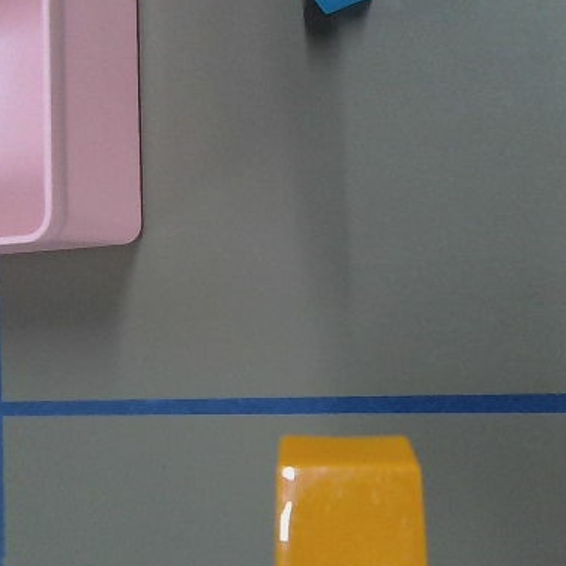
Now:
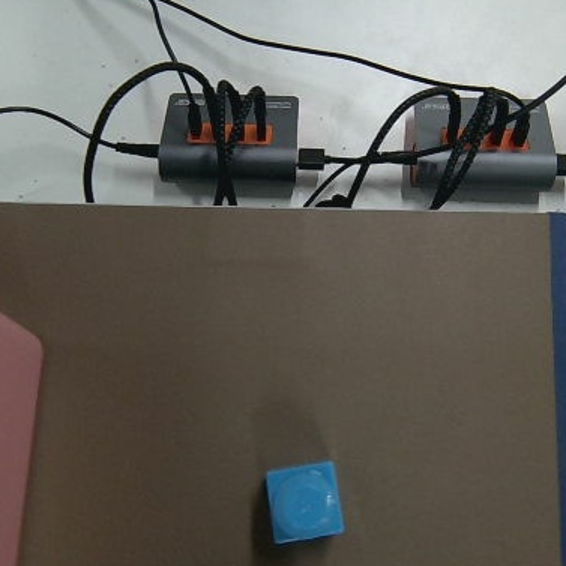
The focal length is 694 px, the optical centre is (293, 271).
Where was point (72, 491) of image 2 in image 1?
[170, 21]
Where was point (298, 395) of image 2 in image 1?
out of view
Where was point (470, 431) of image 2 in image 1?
out of view
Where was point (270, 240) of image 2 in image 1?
out of view
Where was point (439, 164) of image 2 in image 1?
out of view
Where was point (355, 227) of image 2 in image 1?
out of view
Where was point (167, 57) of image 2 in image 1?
out of view
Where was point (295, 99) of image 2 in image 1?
out of view
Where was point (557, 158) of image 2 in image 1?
out of view
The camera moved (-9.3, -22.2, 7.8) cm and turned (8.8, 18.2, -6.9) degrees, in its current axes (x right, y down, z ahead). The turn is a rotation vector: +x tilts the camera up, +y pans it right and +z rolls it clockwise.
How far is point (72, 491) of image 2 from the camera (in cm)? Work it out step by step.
Match in image 1: (170, 21)
Lens distortion: small
With the camera's turn undone = (170, 21) rotated by (-8.8, -18.2, 6.9) degrees = (-39, 89)
Shift in y = 89 - 491 = -402 px
Pixels from centre = 89 - 271 = -182 px
Depth = (focal length * move down - pixels from centre * move ahead) / shift = (694 * (-22.2) - (-182) * 7.8) / (-402) = (-15406.8 - (-1419.6)) / (-402) = -13987.2 / (-402) = 34.8 cm
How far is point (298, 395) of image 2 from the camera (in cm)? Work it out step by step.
Match in image 1: out of view, so can't triangulate
Depth by eye ≈ 36.0 cm
